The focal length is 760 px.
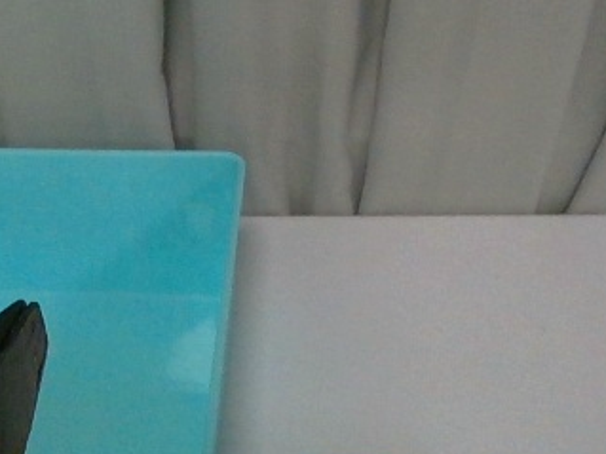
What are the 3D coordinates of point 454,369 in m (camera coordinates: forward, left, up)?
(0.440, -0.085, -0.079)

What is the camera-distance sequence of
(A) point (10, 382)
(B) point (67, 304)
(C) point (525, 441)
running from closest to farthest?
(A) point (10, 382) → (C) point (525, 441) → (B) point (67, 304)

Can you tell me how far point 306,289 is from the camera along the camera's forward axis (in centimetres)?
48.2

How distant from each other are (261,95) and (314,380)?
17.5cm

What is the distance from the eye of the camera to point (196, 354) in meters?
0.44

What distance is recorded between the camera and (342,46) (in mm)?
457

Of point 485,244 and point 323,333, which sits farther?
point 485,244

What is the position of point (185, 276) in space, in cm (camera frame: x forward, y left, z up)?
(46.3, 7.2, -2.9)

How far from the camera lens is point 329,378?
0.43m

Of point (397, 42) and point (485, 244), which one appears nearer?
point (397, 42)

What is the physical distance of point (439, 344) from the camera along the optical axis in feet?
1.48

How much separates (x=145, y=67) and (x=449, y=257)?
23.3 cm

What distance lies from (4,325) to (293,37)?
384 millimetres

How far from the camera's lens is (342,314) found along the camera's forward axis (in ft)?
1.53

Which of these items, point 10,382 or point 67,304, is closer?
point 10,382

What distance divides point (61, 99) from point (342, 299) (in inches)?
8.51

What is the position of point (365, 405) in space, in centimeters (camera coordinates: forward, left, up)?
(41.8, -3.3, -9.4)

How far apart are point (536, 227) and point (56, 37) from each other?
1.141 ft

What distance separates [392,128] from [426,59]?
0.05 m

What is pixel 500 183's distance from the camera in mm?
530

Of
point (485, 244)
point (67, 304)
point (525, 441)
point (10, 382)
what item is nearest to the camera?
point (10, 382)

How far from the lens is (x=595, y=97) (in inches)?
19.36

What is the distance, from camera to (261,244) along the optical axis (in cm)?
51.6
